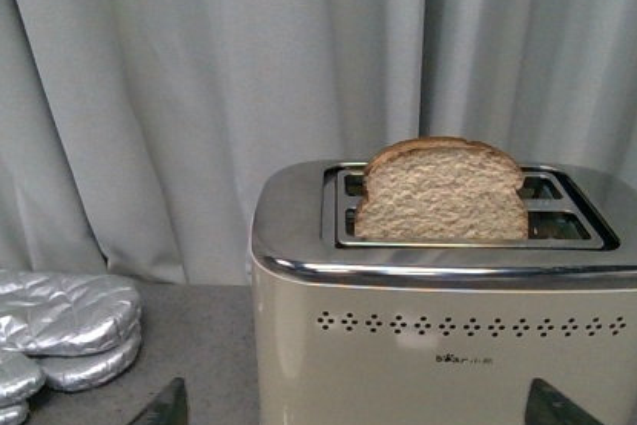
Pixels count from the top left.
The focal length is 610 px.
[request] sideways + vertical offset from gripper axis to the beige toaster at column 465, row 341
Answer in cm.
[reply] Shift 8.6 centimetres to the right and 14.1 centimetres down.
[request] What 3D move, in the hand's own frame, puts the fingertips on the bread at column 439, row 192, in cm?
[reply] The TCP reaches the bread at column 439, row 192 after a tool-frame translation of 7.5 centimetres to the right, 7.5 centimetres down and 25.0 centimetres forward.
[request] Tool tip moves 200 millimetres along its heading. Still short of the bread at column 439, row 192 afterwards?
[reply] Yep.
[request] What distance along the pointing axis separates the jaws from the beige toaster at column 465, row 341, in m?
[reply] Roughly 0.195 metres ahead of the tips.
